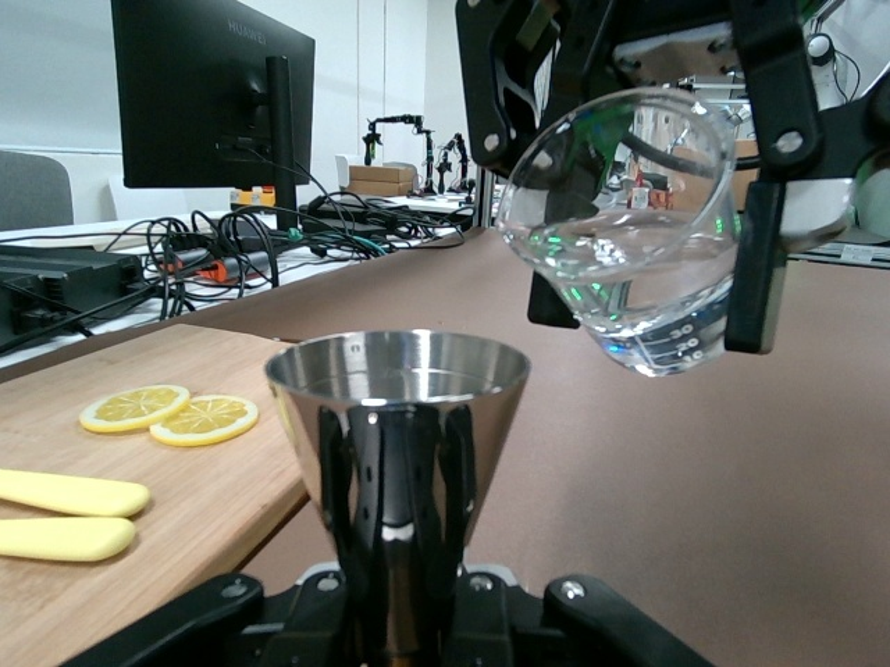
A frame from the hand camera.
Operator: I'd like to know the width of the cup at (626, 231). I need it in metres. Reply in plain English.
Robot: The real-world width of the cup at (626, 231) is close to 0.068 m.
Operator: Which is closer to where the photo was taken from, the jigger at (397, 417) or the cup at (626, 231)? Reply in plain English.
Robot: Of the jigger at (397, 417) and the cup at (626, 231), the shallower in depth is the jigger.
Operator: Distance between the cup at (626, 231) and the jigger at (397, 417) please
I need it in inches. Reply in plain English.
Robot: The vector from the cup at (626, 231) to the jigger at (397, 417) has a length of 4.0 in.
